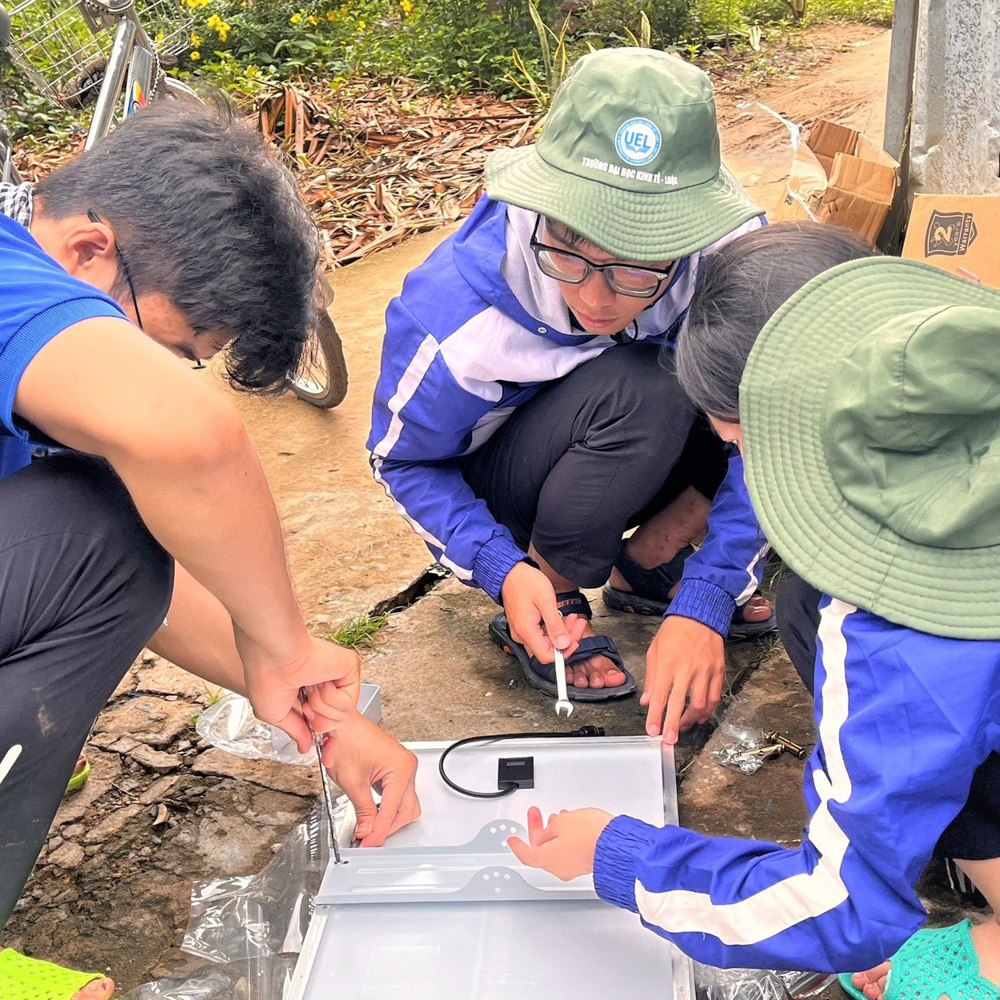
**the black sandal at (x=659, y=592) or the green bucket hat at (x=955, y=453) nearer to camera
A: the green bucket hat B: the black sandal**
A

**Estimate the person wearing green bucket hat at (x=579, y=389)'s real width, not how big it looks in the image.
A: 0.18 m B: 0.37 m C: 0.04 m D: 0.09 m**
B

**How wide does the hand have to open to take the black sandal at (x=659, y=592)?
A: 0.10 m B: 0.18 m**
A

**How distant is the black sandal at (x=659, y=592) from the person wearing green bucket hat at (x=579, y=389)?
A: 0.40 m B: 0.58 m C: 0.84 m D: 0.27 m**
A

